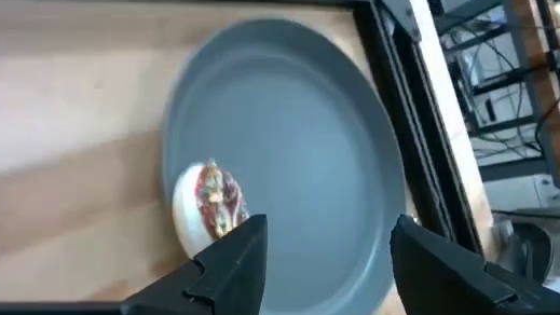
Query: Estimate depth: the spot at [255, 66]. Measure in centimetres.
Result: About 20.3 centimetres.
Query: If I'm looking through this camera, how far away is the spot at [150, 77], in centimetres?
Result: Looks like 16.7 centimetres.
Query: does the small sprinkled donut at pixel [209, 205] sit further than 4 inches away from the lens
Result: Yes.
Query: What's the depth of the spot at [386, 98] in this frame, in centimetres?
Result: It's 30.1 centimetres away.
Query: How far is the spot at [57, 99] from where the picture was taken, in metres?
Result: Estimated at 0.141 metres.
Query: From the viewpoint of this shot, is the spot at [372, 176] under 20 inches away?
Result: Yes.
